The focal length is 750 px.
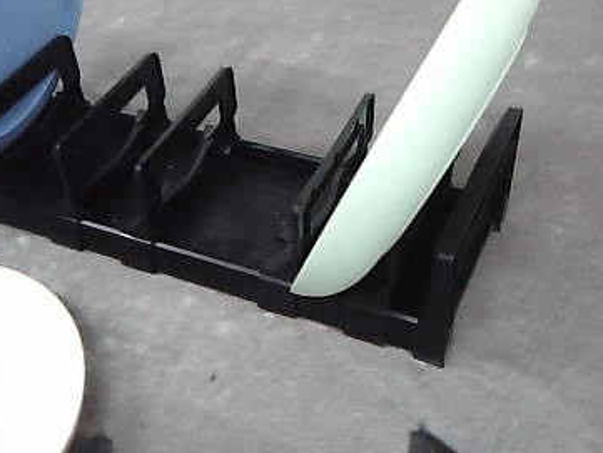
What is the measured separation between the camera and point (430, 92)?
0.892 feet

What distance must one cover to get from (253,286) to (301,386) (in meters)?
0.064

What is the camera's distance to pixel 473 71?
0.911 feet

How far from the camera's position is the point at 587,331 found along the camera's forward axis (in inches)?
15.40

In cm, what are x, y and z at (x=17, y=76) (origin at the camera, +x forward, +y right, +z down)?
(47.2, -17.8, -9.4)

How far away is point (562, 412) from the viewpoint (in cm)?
35.9

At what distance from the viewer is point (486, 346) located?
0.388 metres

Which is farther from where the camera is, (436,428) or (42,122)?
(42,122)

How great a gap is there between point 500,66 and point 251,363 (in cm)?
19.2

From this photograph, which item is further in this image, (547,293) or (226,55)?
(226,55)

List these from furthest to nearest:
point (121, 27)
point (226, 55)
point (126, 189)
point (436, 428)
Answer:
point (121, 27)
point (226, 55)
point (126, 189)
point (436, 428)

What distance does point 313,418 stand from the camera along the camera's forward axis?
1.193ft

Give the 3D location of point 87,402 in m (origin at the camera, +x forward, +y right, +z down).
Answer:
(0.381, -0.111, 0.091)

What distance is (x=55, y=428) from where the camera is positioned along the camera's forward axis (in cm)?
35.8

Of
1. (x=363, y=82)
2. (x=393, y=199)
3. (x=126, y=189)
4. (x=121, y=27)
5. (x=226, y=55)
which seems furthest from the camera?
(x=121, y=27)

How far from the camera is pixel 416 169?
0.285 meters

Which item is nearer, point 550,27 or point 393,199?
point 393,199

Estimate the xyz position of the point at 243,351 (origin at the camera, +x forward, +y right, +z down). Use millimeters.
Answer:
(396, -31, 66)

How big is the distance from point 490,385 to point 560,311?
0.062 m

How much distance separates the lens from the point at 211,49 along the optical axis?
612 millimetres

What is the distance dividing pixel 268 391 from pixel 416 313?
0.084 m

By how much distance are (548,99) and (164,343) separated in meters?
0.311

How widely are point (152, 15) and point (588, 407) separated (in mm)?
478
